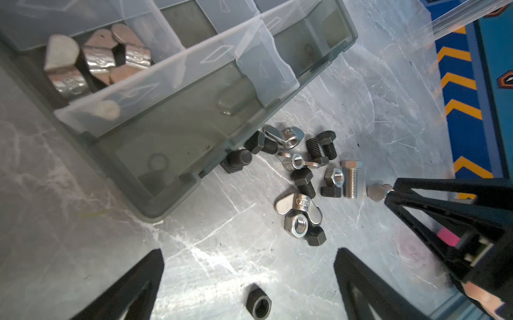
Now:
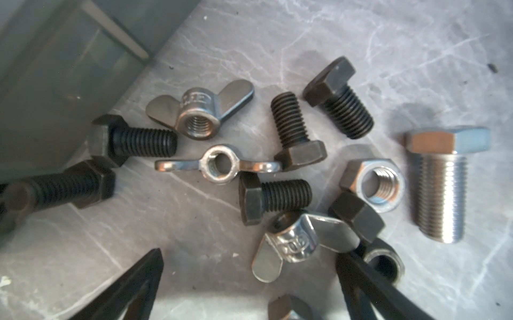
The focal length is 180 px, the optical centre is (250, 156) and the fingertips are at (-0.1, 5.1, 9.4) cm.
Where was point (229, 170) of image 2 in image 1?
[300, 164]
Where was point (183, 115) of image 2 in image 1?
[292, 138]
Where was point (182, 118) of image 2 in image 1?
[290, 139]
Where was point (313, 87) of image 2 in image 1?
[324, 139]
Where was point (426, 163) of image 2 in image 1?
[347, 171]
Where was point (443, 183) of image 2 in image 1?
[352, 177]
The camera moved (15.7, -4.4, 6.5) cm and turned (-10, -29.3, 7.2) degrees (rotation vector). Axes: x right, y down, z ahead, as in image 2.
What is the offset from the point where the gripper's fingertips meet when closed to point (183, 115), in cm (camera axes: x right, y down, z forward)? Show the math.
Match in image 1: (292, 138)
Lens distortion: small
With the camera's turn undone = (292, 138) rotated by (10, 29.3, -7.2) degrees = (413, 79)
Shift in x = 413 − 183 = 230 px
Pixels from centre = 413 − 250 = 163 px
Depth = (focal length × move right − pixels from centre × move ahead) / shift = (180 × 15.7 − 163 × 6.5) / 230 = (2826 − 1059.5) / 230 = 1766.5 / 230 = 7.7 cm
Right of the camera = (x − centre x) × depth / focal length = (183 − 250) × 7.7 / 180 = -2.9 cm
Down from the camera = (y − centre y) × depth / focal length = (115 − 156) × 7.7 / 180 = -1.8 cm
From the fingertips = (right, down, depth) − fingertips = (-2.9, -1.8, 7.7) − (-0.1, 5.1, 9.4) = (-2.8, -6.9, -1.7) cm
Between the fingers? no
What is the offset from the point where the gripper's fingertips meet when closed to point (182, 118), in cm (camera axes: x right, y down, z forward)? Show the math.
Match in image 1: (290, 139)
Lens distortion: small
With the camera's turn undone = (290, 139) rotated by (10, 29.3, -7.2) degrees = (410, 81)
Shift in x = 410 − 182 = 228 px
Pixels from centre = 410 − 250 = 160 px
Depth = (focal length × move right − pixels from centre × move ahead) / shift = (180 × 15.7 − 160 × 6.5) / 228 = (2826 − 1040) / 228 = 1786 / 228 = 7.8 cm
Right of the camera = (x − centre x) × depth / focal length = (182 − 250) × 7.8 / 180 = -2.9 cm
Down from the camera = (y − centre y) × depth / focal length = (118 − 156) × 7.8 / 180 = -1.6 cm
From the fingertips = (right, down, depth) − fingertips = (-2.9, -1.6, 7.8) − (-0.1, 5.1, 9.4) = (-2.8, -6.7, -1.6) cm
Between the fingers? no
